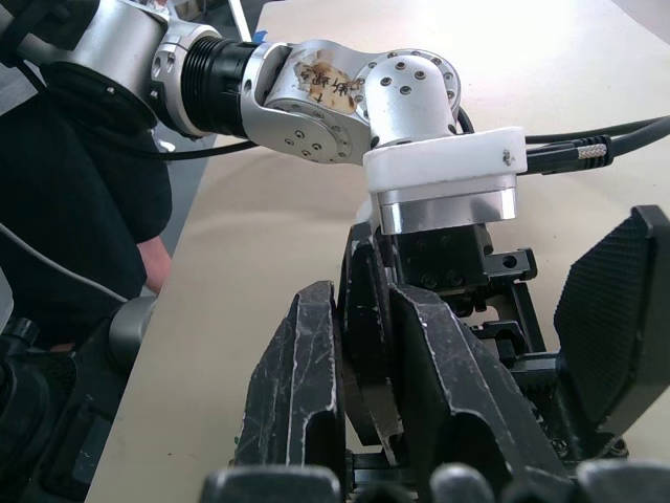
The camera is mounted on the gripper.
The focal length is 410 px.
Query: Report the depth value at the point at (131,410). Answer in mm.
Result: 188 mm
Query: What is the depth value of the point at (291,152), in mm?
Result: 235 mm
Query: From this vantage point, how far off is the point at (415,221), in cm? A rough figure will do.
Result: 13 cm
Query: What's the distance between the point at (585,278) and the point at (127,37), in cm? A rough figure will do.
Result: 25 cm
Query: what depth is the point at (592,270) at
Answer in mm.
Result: 84 mm
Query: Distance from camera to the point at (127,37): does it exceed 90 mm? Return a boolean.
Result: true
